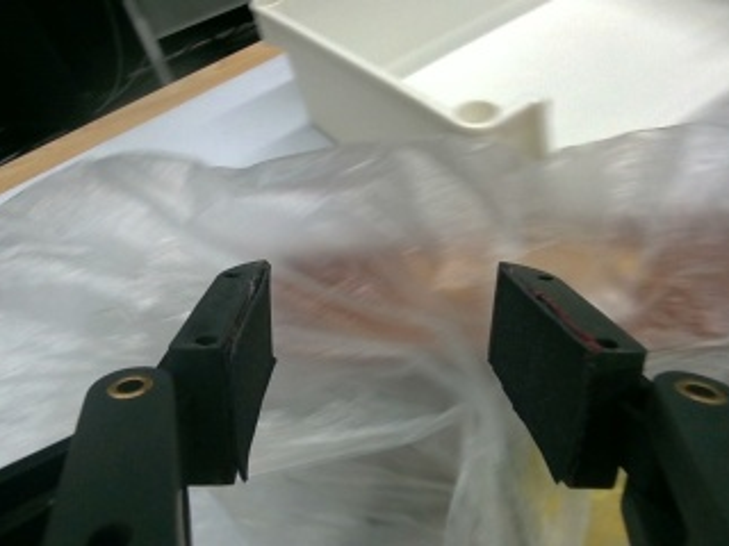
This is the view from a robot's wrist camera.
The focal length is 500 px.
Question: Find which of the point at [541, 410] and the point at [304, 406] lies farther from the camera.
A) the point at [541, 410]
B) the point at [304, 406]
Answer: B

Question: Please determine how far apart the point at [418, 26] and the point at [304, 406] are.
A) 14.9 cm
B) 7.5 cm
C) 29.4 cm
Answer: C

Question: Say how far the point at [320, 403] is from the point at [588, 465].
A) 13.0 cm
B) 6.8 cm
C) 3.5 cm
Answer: A

